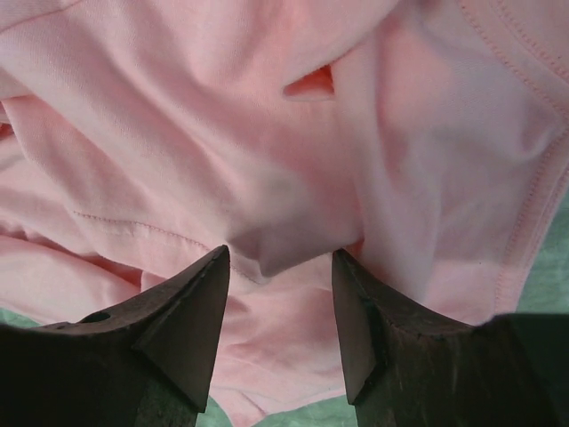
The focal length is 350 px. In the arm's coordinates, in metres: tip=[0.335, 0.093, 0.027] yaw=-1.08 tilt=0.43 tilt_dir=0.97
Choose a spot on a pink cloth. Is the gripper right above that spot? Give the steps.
Pink cloth: at (293, 131)
Where the gripper would land: (279, 255)
Error right in the picture ~ 0.005 m
Error up in the picture ~ 0.051 m
Picture right, in the arm's axes = (cos(yaw), sin(yaw)) = (cos(-1.08), sin(-1.08)) = (0.471, -0.882)
Picture up, in the arm's axes = (-sin(yaw), cos(yaw)) = (0.882, 0.471)
Move = error right * picture right + error up * picture up = 0.005 * (0.471, -0.882) + 0.051 * (0.882, 0.471) = (0.047, 0.020) m
Target = tip + move = (0.335, 0.093) + (0.047, 0.020) = (0.382, 0.113) m
Length of the move = sqrt(0.047**2 + 0.020**2) = 0.051 m
Lined up (within 0.02 m)? 0.051 >= 0.02, so no
